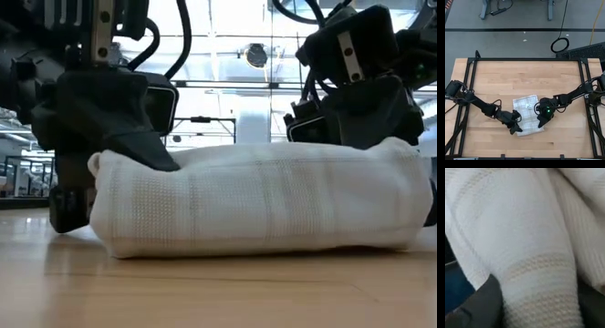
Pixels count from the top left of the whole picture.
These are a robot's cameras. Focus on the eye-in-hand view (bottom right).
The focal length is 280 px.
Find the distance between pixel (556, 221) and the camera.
I'd say 9.9 centimetres.
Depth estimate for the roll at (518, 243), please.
9.1 centimetres, roughly.
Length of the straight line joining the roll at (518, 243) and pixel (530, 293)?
Approximately 1.7 centimetres.
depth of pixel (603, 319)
The camera is 7.2 centimetres from pixel (603, 319).
